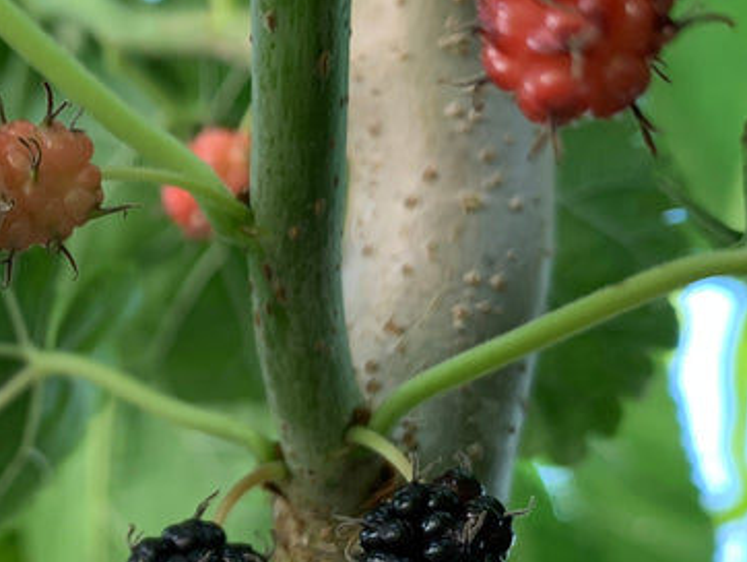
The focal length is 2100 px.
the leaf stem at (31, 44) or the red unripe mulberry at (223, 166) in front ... The leaf stem.
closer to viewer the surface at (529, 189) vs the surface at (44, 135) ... The surface at (44, 135).
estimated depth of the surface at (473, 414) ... 18 centimeters.
